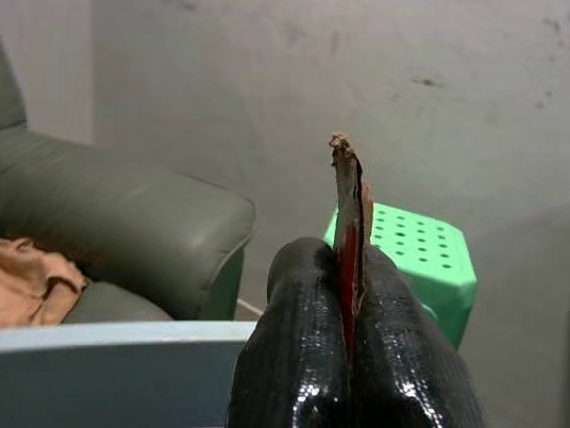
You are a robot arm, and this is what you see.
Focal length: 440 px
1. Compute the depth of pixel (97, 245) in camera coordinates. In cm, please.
Around 78.3 centimetres
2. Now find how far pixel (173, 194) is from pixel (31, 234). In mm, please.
Around 278 millimetres
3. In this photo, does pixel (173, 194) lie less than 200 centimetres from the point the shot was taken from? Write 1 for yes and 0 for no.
1
